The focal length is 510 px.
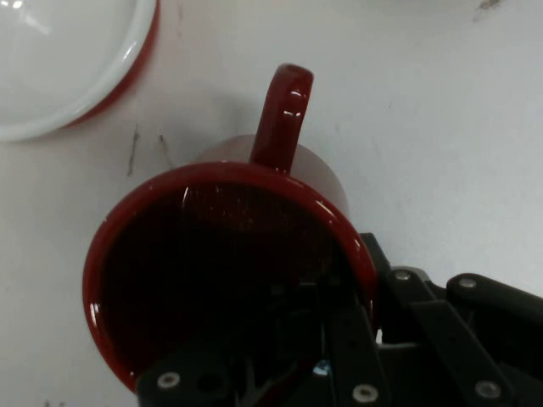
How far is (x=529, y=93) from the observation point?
268mm

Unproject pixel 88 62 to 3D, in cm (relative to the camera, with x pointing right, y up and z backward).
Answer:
(-10.5, 8.1, -29.7)

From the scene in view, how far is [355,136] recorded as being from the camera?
10.97 inches

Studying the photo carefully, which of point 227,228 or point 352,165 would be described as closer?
point 227,228

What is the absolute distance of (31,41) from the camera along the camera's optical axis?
0.989 ft

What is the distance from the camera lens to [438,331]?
0.381ft

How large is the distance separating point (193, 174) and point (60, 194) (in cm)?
17.7

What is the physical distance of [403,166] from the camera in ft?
0.902

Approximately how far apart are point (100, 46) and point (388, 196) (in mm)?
183

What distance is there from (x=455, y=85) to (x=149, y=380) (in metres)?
0.226

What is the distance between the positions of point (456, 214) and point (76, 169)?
8.37 inches

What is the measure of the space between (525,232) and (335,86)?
12.5 cm

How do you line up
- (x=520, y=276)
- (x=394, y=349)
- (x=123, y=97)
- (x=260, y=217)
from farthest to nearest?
(x=123, y=97), (x=520, y=276), (x=260, y=217), (x=394, y=349)

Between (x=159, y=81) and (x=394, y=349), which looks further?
(x=159, y=81)

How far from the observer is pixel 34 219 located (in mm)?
300

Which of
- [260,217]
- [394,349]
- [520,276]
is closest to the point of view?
[394,349]

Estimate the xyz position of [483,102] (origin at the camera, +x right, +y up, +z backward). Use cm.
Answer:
(11.1, 5.3, -27.1)

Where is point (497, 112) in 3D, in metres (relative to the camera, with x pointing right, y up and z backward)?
(0.118, 0.047, -0.270)

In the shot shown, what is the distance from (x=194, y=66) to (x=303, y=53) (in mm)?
62

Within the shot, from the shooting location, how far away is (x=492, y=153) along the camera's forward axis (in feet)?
0.885

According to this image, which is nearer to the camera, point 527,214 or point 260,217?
point 260,217

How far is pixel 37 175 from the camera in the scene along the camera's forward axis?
30.0 centimetres

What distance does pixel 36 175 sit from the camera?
0.986ft
